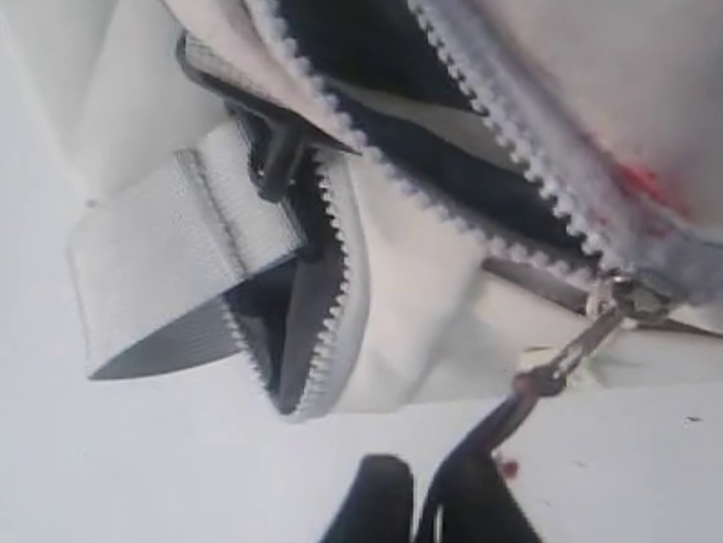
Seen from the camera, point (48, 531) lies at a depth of 0.362 m.
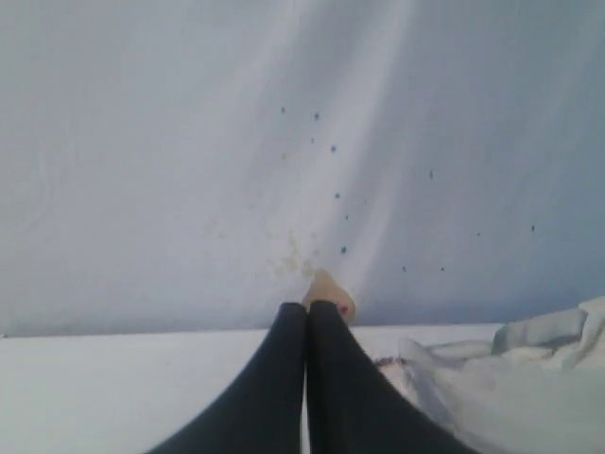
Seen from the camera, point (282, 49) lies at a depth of 0.759 m.
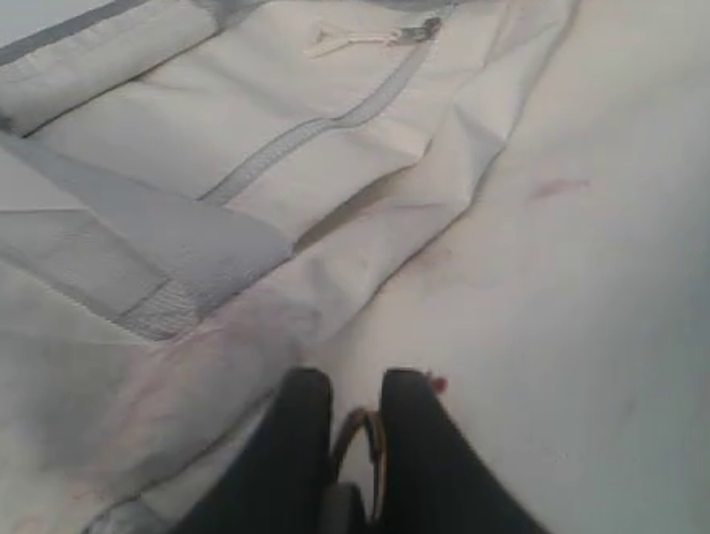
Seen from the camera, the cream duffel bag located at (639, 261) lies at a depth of 0.320 m.
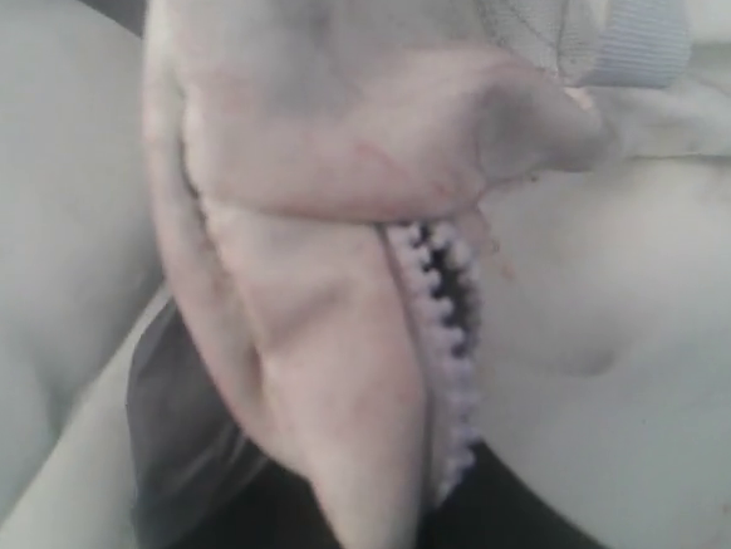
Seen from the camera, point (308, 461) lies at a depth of 0.076 m.
